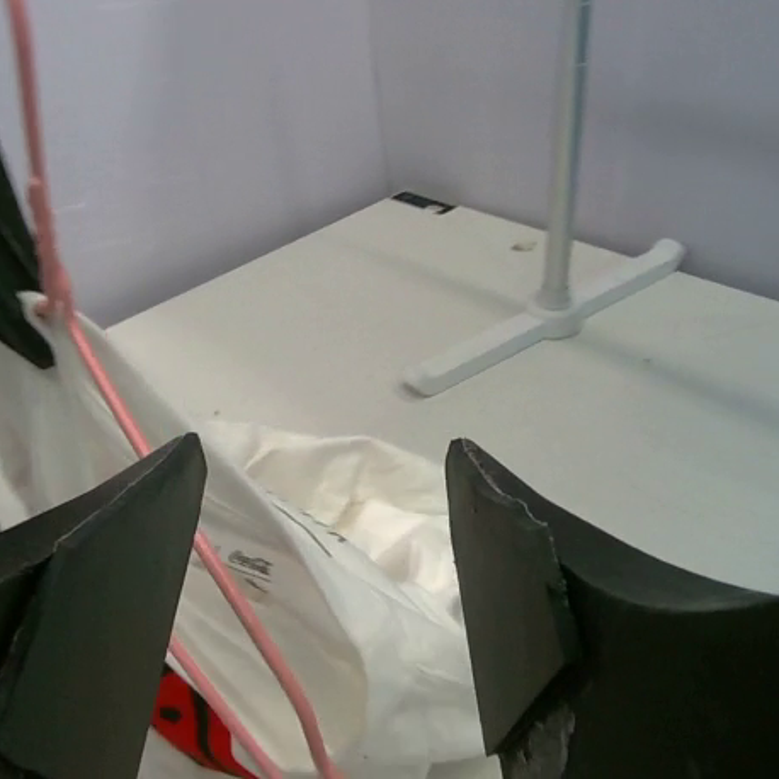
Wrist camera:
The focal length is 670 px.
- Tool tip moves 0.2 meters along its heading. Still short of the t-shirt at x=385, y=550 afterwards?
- No.
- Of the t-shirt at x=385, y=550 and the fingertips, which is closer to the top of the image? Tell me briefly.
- The fingertips are nearer the top of the image than the t-shirt at x=385, y=550.
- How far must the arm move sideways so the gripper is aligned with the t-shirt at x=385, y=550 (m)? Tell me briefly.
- From here, 0.026 meters right.
